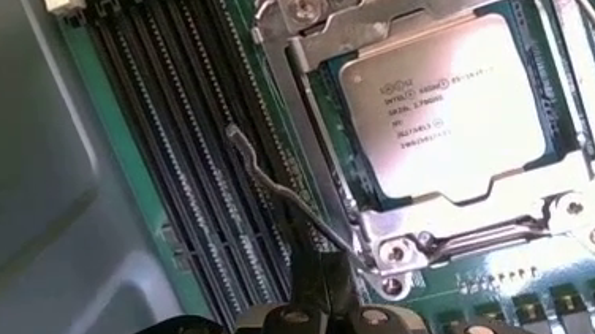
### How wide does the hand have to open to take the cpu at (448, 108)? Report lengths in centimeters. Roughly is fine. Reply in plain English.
Measured across, the cpu at (448, 108) comes to 4 cm.

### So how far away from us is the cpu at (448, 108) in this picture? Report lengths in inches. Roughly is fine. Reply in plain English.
The cpu at (448, 108) has a depth from the camera of 6 in.

